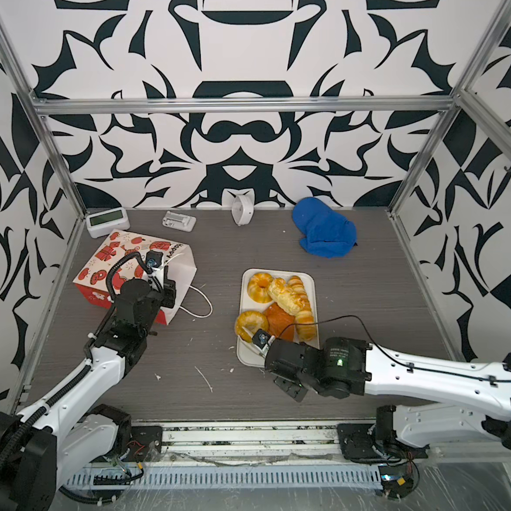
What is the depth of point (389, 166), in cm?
113.5
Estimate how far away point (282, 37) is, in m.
0.83
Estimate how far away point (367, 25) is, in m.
0.81
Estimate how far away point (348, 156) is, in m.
1.12
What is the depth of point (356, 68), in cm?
88.8
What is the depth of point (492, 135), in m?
0.80
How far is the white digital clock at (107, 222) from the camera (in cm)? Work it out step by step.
Edges: (86, 227), (128, 217)
Real size ≈ 14.1 cm
Size in pixels = √((128 − 86)² + (227 − 217)²) = 43 px
Focal length ≈ 330 px
Distance from the camera = focal length × real size ÷ size in pixels = 330 × 14.1 ÷ 43 = 108.2 cm
